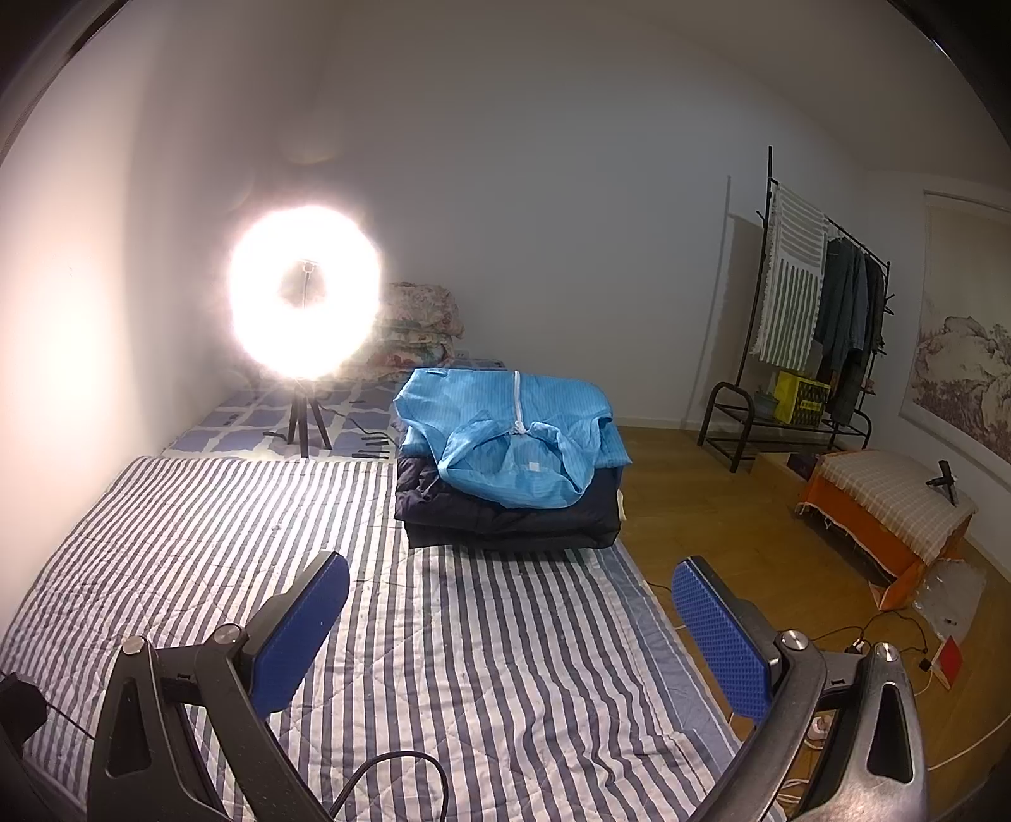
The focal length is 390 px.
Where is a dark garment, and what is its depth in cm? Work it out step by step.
Pixel: (505, 519)
Opposite edges: (395, 501), (619, 515)
Span in the image = √((619 - 395)² + (515 - 501)²) = 224 px
Physical span ≈ 29.2 cm
Depth = focal length · physical span / span in the image = 390 · 29.2 / 224 = 50.8 cm
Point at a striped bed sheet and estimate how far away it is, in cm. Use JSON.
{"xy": [189, 538], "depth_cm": 41.7}
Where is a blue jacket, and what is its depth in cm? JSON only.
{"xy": [511, 437], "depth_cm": 53.3}
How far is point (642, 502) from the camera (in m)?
1.354
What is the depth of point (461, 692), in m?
0.316
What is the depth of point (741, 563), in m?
1.037
